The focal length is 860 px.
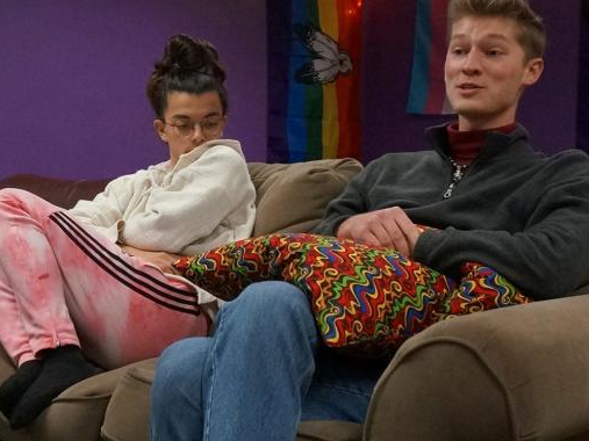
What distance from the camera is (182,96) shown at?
6.35ft

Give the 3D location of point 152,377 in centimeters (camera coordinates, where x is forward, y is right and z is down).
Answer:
(130, -22, 24)

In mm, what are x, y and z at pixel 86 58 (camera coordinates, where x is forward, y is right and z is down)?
(3990, -970, -754)

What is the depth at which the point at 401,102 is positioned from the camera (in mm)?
5051

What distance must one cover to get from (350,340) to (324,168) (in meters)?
0.89

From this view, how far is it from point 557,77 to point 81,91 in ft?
7.64

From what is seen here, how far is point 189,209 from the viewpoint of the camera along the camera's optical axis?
5.81 feet

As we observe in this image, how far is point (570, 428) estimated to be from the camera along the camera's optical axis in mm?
1025

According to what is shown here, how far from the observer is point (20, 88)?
3.75 m

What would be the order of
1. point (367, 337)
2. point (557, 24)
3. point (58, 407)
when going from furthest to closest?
1. point (557, 24)
2. point (58, 407)
3. point (367, 337)

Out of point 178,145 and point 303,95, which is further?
point 303,95

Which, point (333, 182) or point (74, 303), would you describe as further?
point (333, 182)

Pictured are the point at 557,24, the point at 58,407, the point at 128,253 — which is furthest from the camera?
the point at 557,24

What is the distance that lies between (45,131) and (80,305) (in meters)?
2.49

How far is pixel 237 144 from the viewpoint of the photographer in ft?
6.34

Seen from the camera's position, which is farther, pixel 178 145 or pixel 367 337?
pixel 178 145

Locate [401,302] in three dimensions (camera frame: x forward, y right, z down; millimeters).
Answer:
(1197, 148, 114)

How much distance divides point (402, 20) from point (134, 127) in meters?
1.75

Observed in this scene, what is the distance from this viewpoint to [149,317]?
5.03ft

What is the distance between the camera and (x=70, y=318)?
5.09 ft

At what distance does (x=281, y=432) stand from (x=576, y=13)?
146 inches

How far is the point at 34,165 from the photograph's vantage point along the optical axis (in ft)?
12.6

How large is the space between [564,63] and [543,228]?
10.7 ft
